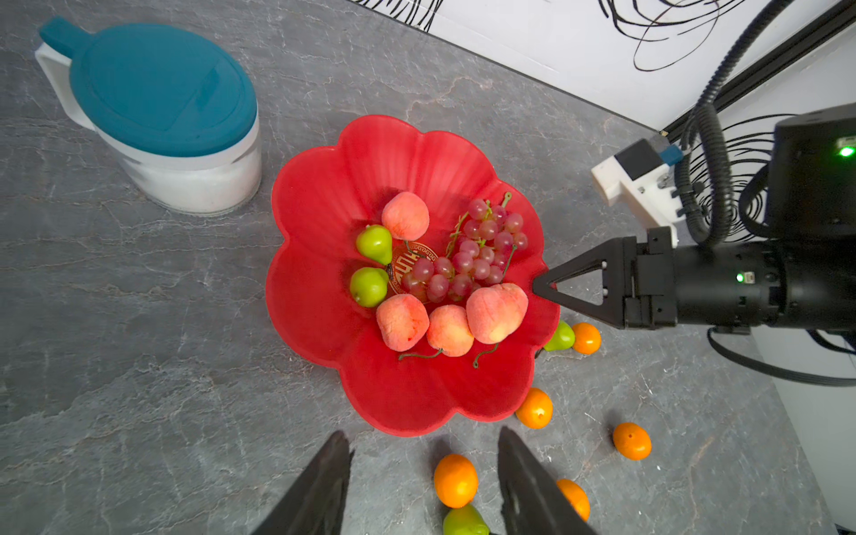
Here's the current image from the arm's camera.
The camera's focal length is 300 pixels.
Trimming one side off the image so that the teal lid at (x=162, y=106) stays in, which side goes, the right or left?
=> Right.
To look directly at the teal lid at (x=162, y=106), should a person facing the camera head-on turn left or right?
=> Right.
